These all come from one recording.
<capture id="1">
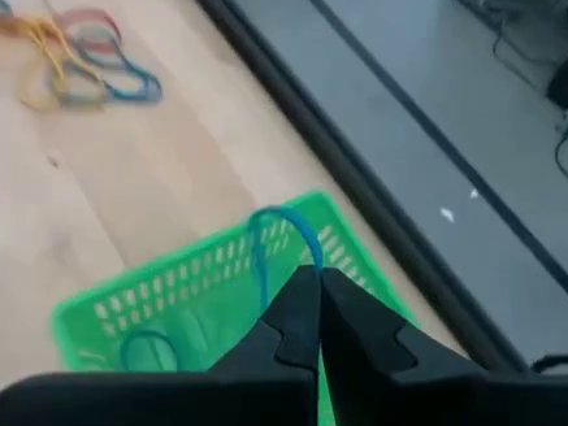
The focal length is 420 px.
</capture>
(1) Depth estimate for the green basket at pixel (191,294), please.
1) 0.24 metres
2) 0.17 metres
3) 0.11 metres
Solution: 1
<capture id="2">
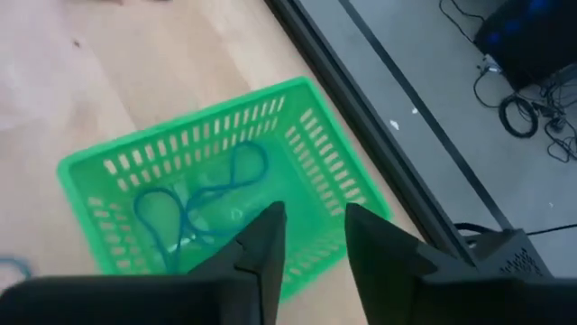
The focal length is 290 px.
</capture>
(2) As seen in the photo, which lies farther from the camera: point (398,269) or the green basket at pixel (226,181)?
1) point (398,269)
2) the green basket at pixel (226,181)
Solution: 2
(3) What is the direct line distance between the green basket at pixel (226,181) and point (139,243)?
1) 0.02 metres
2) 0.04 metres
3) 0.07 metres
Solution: 3
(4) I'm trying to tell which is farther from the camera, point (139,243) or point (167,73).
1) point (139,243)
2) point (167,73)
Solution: 2
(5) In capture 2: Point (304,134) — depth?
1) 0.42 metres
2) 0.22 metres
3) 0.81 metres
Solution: 2
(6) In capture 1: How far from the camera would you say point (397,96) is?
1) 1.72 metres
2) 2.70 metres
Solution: 1
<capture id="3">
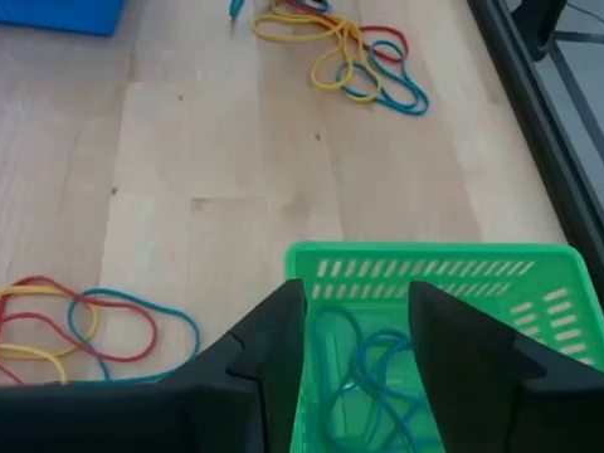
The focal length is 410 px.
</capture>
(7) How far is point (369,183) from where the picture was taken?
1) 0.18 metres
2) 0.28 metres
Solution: 2
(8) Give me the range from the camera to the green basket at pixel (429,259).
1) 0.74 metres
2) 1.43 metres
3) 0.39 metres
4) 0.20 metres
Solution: 4
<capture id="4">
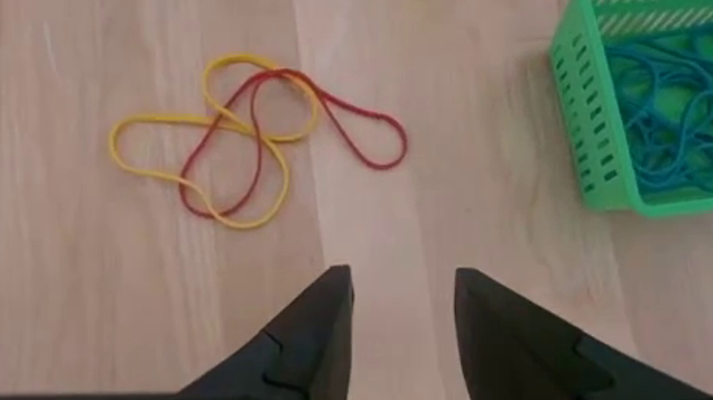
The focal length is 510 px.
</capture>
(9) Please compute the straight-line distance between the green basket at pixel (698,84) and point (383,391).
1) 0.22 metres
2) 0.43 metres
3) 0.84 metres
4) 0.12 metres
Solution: 1
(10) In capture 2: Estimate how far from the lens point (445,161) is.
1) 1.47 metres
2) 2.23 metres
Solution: 1
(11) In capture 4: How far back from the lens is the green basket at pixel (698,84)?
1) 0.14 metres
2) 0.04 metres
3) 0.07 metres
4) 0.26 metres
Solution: 4
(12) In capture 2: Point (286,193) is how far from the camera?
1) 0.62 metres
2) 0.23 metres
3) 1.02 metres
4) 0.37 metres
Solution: 2
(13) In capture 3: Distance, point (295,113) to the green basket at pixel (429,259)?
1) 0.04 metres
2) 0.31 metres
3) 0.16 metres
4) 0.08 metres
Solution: 3
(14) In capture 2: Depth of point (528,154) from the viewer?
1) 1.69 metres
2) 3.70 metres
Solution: 1
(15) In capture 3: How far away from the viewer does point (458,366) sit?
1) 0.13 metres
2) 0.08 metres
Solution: 2
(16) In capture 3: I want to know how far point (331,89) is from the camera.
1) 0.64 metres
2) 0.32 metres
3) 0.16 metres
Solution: 2
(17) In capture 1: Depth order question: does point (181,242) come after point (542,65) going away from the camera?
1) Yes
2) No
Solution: 2
